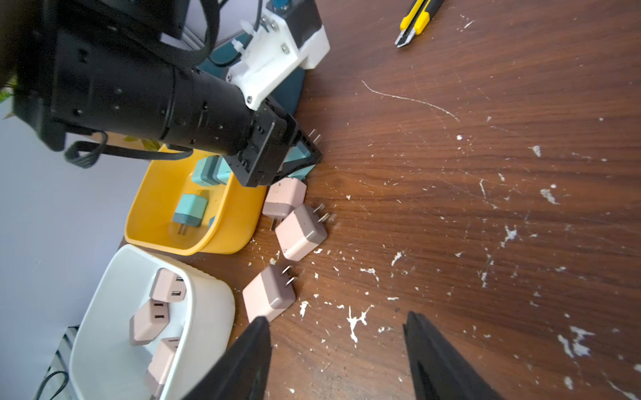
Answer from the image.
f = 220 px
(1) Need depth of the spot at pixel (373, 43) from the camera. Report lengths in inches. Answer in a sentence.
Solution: The distance from the camera to the spot at pixel (373, 43) comes out to 13.4 inches.
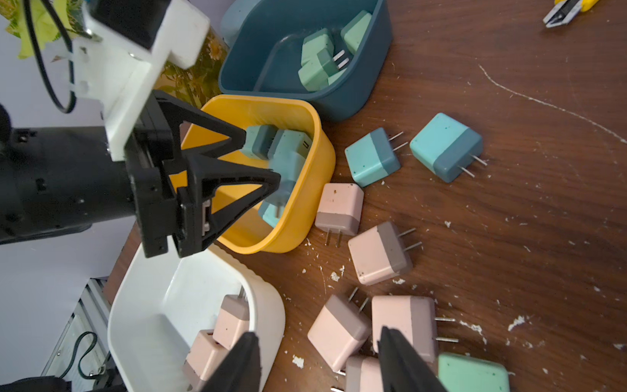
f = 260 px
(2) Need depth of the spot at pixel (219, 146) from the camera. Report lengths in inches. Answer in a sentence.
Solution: The distance from the camera to the spot at pixel (219, 146) comes out to 9.6 inches.
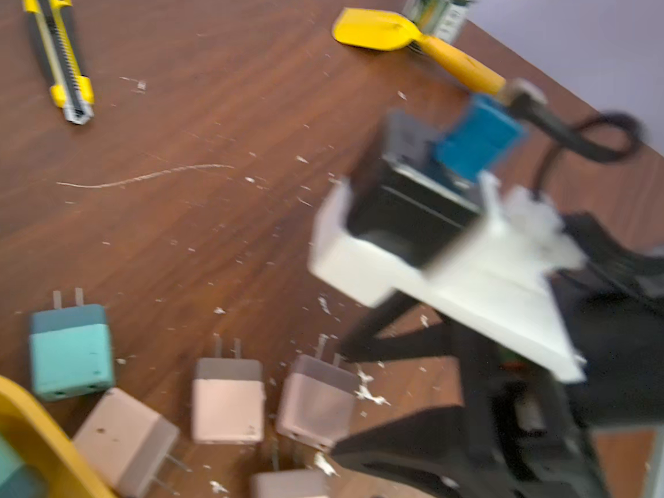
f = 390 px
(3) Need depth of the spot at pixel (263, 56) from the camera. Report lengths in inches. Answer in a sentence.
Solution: The distance from the camera to the spot at pixel (263, 56) comes out to 16.8 inches.
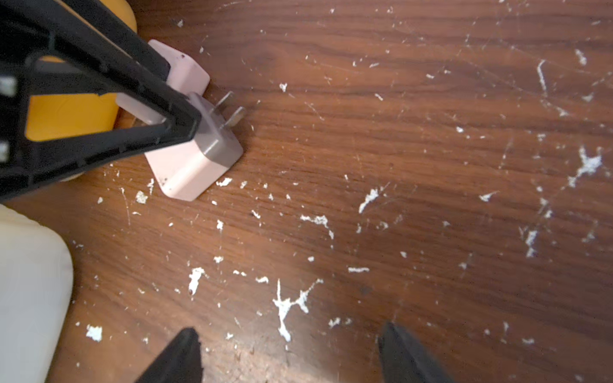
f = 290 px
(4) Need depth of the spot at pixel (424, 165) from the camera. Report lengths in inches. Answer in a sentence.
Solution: The distance from the camera to the spot at pixel (424, 165) comes out to 5.9 inches.
